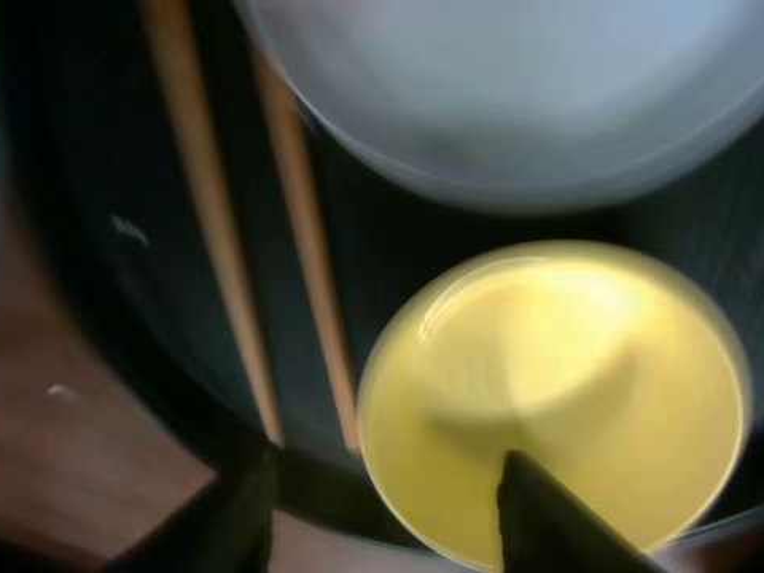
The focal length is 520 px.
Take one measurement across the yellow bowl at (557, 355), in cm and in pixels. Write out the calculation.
True size ≈ 12.1 cm
Edge pixels: (360, 424), (747, 379)
Size in the image = √((747 - 360)² + (424 - 379)²) = 390 px
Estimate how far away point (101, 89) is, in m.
0.191
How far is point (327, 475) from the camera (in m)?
0.233
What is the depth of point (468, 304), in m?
0.200
